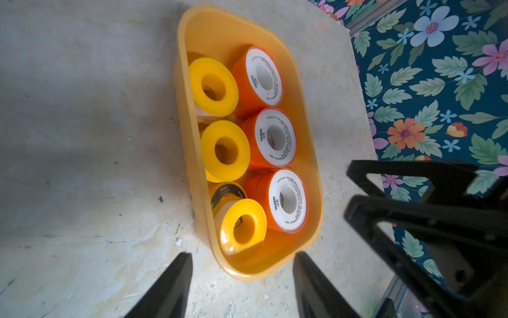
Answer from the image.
hand lateral shift for the black-and-yellow spool at (228,191) (centimeters; use signs: + is right)	-1.9
axial distance tip to the black-and-yellow spool at (228,191) (centimeters)	9.2
